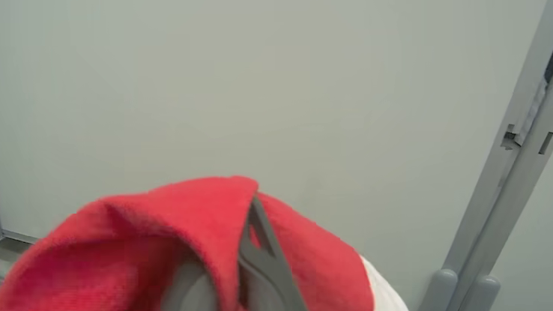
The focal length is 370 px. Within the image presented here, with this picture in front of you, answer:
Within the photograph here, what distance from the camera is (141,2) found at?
61.2cm

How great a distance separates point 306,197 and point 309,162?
0.068m

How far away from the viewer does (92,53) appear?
0.655m

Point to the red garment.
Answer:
(78, 306)

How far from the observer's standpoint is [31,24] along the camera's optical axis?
65.1 centimetres

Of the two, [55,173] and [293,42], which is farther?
[55,173]

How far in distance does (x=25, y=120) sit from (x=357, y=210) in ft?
2.291

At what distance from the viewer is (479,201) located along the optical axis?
65.2 cm

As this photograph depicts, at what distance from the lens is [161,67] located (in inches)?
25.51

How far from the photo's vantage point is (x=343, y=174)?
26.20 inches

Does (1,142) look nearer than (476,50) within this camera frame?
No

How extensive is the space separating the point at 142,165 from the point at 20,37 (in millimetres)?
338

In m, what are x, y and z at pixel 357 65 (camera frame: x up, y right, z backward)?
(0.137, 0.122, -0.610)

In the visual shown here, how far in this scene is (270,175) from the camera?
68.2 centimetres

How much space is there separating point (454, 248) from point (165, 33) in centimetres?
63.0

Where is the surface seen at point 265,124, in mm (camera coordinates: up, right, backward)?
(53, -20, -657)

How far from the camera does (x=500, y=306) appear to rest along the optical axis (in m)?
0.704
